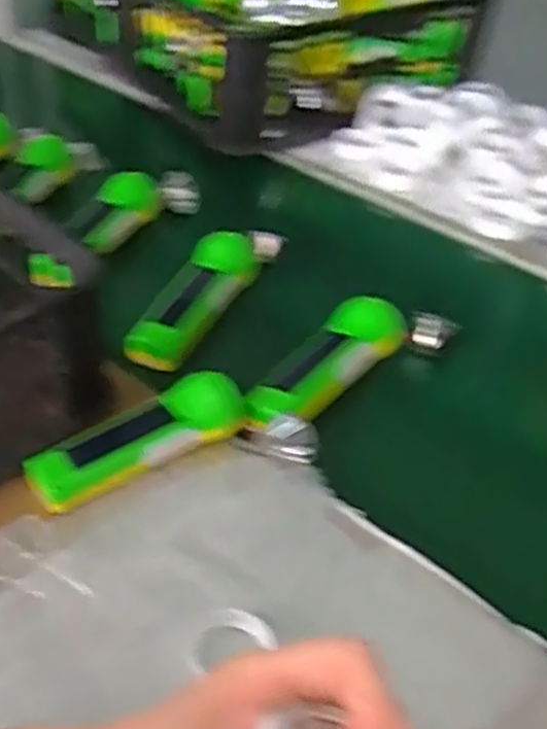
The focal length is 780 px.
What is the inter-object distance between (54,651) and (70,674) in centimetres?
1.9

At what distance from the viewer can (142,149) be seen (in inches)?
40.40

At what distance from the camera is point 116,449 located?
54.1 centimetres

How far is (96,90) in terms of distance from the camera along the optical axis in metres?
0.99

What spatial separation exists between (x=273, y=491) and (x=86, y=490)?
136mm

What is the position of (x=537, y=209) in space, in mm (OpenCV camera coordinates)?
(250, -141, 844)

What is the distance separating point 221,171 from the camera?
3.024 feet

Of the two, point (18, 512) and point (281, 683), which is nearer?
point (281, 683)

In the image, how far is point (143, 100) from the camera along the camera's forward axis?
98.5 centimetres

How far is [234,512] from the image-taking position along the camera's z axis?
1.791ft

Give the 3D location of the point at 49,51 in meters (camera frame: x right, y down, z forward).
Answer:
(-0.266, -0.355, 0.958)

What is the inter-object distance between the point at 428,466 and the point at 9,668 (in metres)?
0.49

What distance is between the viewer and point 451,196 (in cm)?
88.3

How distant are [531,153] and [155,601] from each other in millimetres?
648

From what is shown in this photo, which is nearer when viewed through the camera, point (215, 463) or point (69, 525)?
point (69, 525)

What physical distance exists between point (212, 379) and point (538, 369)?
37.2cm

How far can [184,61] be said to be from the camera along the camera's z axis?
2.907 feet

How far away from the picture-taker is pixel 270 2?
35.35 inches

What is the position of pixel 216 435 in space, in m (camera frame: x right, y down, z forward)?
(-0.045, 0.056, 0.589)

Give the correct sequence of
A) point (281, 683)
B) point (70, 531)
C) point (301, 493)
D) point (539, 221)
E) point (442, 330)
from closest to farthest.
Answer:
point (281, 683), point (70, 531), point (301, 493), point (442, 330), point (539, 221)

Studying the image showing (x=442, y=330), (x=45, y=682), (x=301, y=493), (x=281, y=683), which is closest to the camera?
(x=281, y=683)

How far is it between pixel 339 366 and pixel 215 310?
13.0cm

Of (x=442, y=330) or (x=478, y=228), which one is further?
(x=478, y=228)
